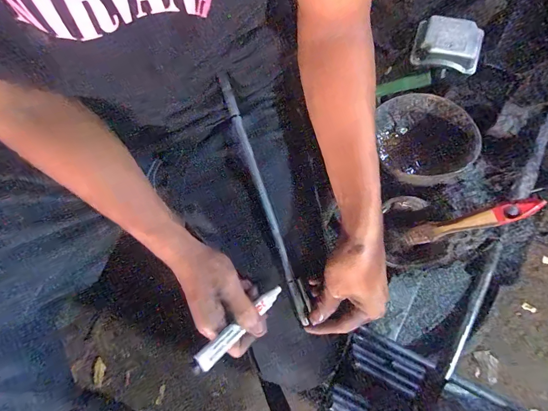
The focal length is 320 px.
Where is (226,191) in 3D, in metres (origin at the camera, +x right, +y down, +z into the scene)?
(-0.061, -0.018, 0.407)

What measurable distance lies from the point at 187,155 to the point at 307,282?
21.6cm

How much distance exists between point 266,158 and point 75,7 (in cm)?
23.6

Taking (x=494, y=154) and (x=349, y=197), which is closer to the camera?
(x=349, y=197)

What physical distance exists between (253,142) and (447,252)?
0.851 ft

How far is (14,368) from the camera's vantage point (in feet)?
1.769

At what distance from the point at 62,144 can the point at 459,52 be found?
0.503 m

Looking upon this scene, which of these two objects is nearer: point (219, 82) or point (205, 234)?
point (219, 82)

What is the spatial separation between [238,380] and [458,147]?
1.008 m

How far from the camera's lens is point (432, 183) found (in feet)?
1.266

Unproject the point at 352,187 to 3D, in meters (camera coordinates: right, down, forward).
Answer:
(0.083, -0.019, 0.340)

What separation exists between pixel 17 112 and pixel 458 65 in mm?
530

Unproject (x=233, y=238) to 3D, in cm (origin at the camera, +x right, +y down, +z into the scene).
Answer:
(-5.3, 4.2, 41.3)

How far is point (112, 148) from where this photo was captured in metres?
0.357

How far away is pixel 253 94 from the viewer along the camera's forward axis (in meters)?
0.385

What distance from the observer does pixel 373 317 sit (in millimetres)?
350

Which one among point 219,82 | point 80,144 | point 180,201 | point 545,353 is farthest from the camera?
point 545,353

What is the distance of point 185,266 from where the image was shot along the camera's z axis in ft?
1.096

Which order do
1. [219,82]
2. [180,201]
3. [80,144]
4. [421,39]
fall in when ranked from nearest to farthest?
[80,144] → [219,82] → [180,201] → [421,39]

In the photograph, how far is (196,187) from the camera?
16.15 inches

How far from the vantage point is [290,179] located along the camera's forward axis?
0.402 meters

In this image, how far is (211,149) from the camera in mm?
398

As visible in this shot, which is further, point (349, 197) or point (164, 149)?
point (164, 149)
